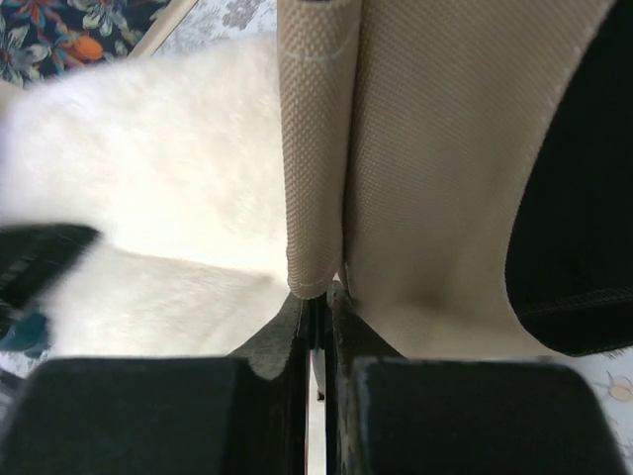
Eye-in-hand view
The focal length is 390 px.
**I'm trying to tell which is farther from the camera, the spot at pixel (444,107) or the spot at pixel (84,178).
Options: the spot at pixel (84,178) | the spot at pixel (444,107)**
the spot at pixel (84,178)

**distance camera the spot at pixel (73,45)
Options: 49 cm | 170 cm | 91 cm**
49 cm

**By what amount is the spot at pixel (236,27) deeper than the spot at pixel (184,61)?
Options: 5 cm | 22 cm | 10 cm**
22 cm

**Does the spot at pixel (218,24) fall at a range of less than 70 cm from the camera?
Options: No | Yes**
Yes

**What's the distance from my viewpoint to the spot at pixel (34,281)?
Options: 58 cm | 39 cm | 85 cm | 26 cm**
26 cm

